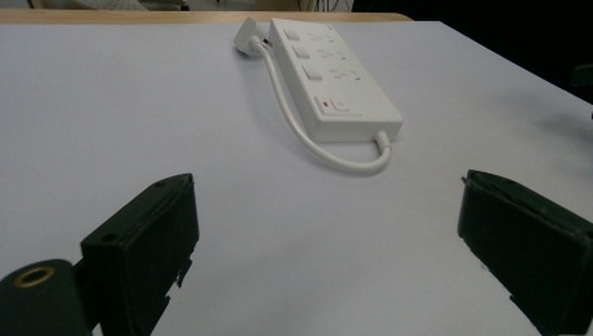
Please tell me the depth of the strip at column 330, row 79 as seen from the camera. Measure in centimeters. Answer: Maybe 30.2 cm.
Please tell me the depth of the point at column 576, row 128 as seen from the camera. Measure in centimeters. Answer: Maybe 39.7 cm.
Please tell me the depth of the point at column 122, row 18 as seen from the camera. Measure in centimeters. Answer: Maybe 40.2 cm.
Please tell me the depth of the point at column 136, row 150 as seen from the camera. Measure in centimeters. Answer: Maybe 22.0 cm.
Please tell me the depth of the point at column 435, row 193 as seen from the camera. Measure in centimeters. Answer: Maybe 25.1 cm.
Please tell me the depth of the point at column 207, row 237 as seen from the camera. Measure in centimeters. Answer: Maybe 18.3 cm.
